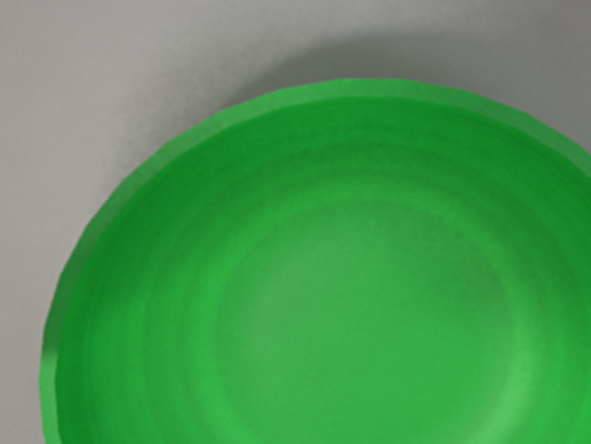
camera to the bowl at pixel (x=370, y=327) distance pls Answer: 16.5 cm.
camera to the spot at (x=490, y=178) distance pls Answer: 14.6 cm.
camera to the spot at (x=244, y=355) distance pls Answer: 16.8 cm.
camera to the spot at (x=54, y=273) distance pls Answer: 17.0 cm.
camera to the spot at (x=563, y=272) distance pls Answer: 15.2 cm.
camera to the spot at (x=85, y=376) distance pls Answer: 15.0 cm.
